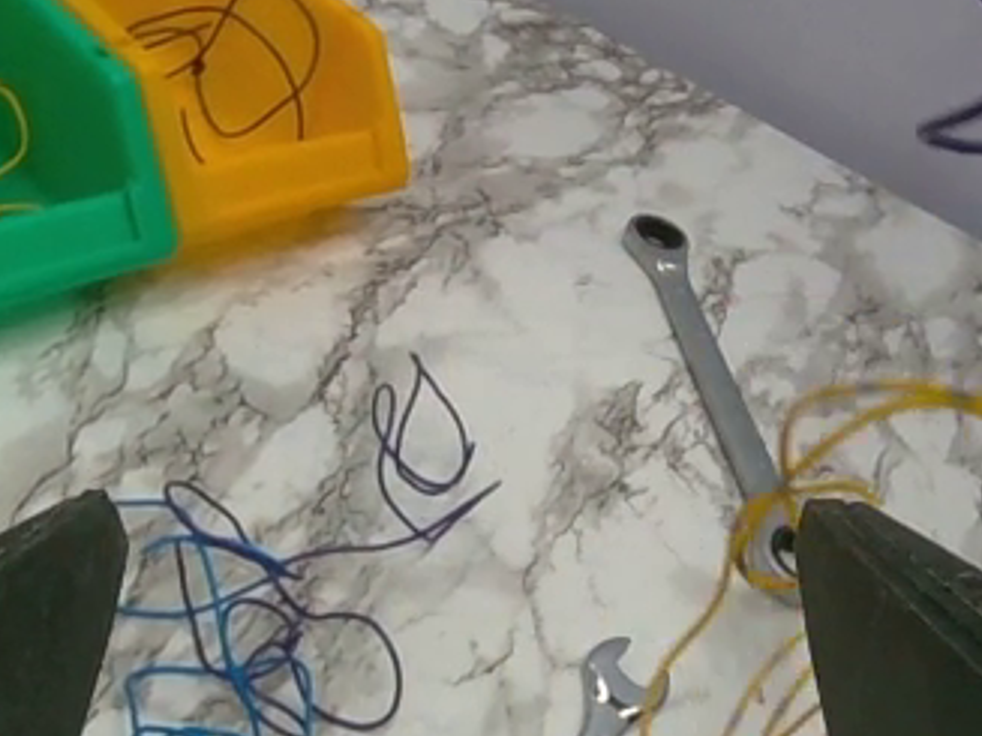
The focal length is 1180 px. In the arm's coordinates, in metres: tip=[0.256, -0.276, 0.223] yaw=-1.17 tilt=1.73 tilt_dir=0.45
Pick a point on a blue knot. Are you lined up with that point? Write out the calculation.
Blue knot: pixel (232, 710)
Going straight down, the gripper lands: below the image
Gap right in the image ≈ -0.021 m
Gap up in the image ≈ 0.101 m
Image right, in the arm's axes = (cos(yaw), sin(yaw)) = (cos(-1.17), sin(-1.17)) = (0.390, -0.921)
Image up, in the arm's axes = (-sin(yaw), cos(yaw)) = (0.921, 0.390)
Move = gap right * image right + gap up * image up = -0.021 * (0.390, -0.921) + 0.101 * (0.921, 0.390) = (0.085, 0.059) m
Goal = tip + move = (0.256, -0.276) + (0.085, 0.059) = (0.341, -0.217) m
Length of the move = sqrt(0.085^2 + 0.059^2) = 0.103 m
Lined up (within 0.02 m)? 0.103 >= 0.02, so no
